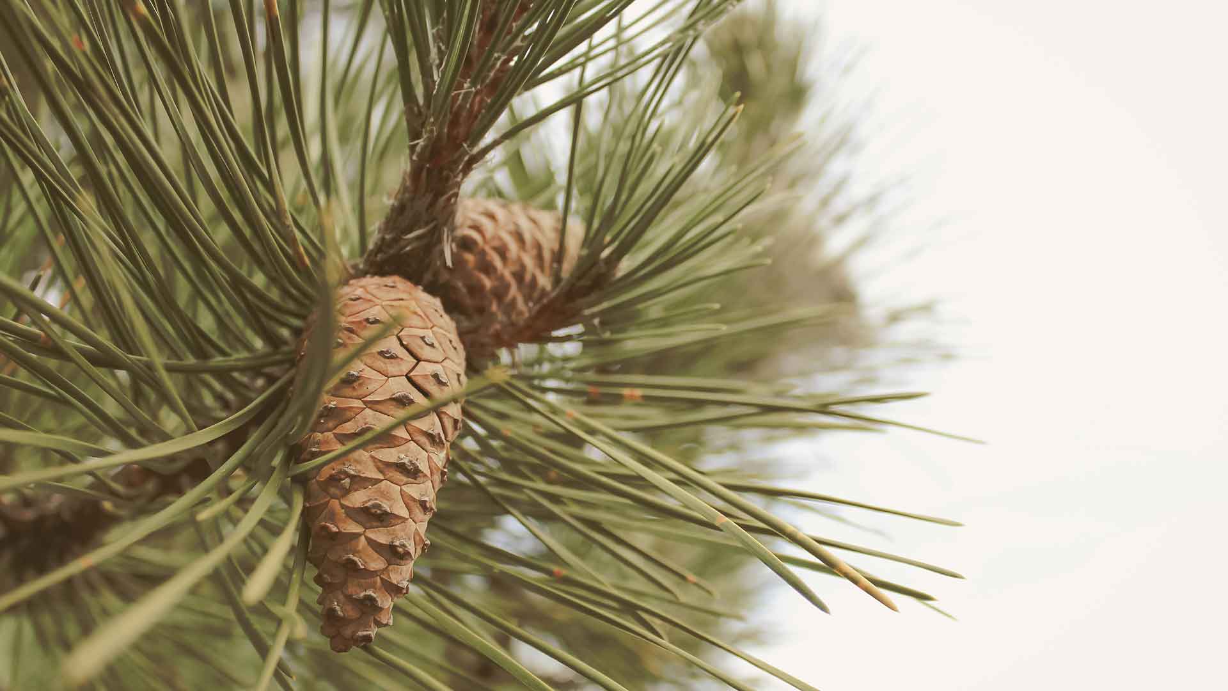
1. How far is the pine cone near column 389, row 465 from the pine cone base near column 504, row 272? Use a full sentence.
In the real scene, the pine cone near column 389, row 465 and the pine cone base near column 504, row 272 are separated by 82 mm, point to point.
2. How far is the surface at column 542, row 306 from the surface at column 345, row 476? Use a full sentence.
In the real scene, the surface at column 542, row 306 and the surface at column 345, row 476 are separated by 88 mm, point to point.
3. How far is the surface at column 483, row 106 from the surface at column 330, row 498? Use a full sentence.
In the real scene, the surface at column 483, row 106 and the surface at column 330, row 498 are separated by 96 mm, point to point.
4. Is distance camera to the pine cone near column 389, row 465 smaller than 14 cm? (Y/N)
N
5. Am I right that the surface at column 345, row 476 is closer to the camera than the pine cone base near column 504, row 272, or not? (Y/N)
Y
